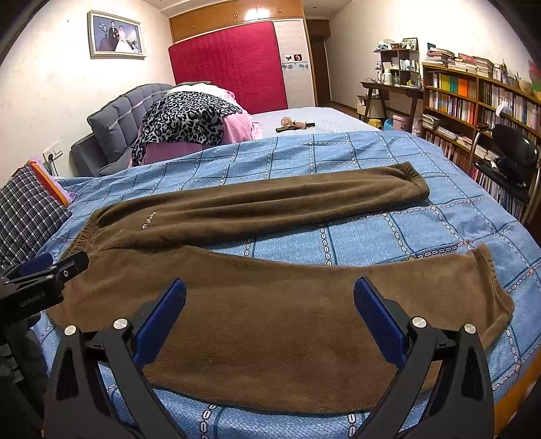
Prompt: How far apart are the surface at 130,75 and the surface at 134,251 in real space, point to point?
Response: 2467 mm

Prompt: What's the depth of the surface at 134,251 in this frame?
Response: 387 mm

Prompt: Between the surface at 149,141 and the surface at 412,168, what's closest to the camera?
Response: The surface at 412,168

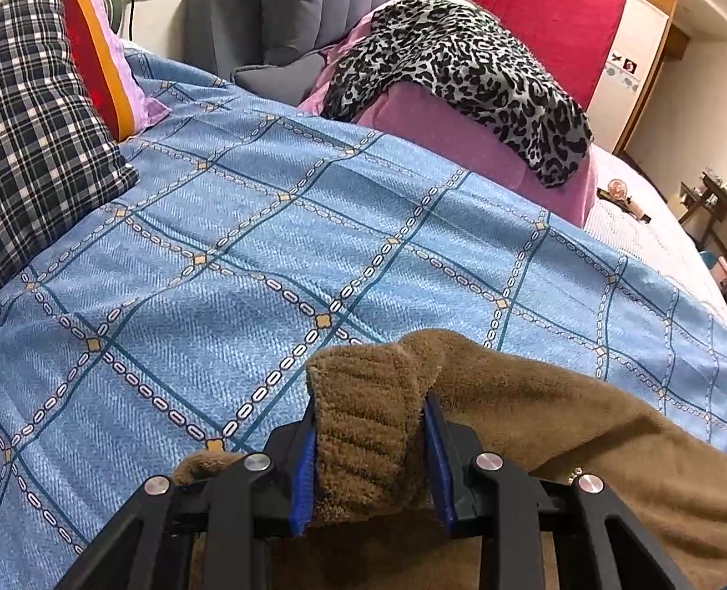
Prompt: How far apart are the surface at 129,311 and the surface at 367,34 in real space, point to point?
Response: 1236 mm

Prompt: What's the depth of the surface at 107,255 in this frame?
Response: 266 mm

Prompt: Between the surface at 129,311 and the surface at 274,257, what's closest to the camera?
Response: The surface at 129,311

